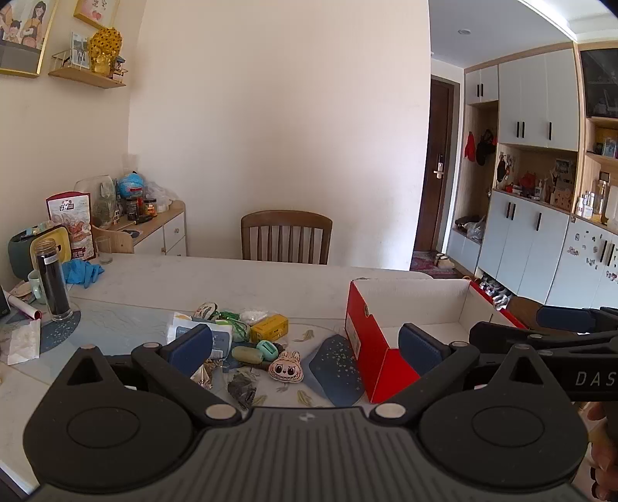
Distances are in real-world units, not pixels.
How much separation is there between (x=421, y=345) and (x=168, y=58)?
5.577 ft

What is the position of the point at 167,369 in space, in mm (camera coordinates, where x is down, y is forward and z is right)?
(36, 80, -44)

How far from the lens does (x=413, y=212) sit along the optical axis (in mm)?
1542

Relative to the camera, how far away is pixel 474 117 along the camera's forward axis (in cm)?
261.3

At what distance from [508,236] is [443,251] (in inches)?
43.10

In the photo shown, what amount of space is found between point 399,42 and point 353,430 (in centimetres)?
174.6

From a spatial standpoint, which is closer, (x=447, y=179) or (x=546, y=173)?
(x=546, y=173)

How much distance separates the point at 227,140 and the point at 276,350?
3.949 ft

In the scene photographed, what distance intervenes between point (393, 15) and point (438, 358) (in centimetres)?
179.3

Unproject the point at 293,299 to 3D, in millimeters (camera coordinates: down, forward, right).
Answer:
(98, 674, -29)

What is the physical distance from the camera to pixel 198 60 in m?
1.174

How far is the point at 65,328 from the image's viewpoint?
17.51 inches

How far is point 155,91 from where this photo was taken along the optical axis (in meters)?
1.204

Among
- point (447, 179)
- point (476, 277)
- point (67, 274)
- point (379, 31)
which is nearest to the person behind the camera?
point (67, 274)

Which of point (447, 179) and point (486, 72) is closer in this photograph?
point (486, 72)

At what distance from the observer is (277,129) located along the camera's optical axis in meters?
1.347

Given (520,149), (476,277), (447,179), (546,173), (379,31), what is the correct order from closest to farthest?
(379,31) → (546,173) → (520,149) → (476,277) → (447,179)

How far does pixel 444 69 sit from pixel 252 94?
254.4 cm

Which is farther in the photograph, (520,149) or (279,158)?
(520,149)

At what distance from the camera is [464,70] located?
243.3cm

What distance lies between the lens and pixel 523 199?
1889mm

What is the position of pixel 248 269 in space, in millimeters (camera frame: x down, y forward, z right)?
(34, 818, -165)

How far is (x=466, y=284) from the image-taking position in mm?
561
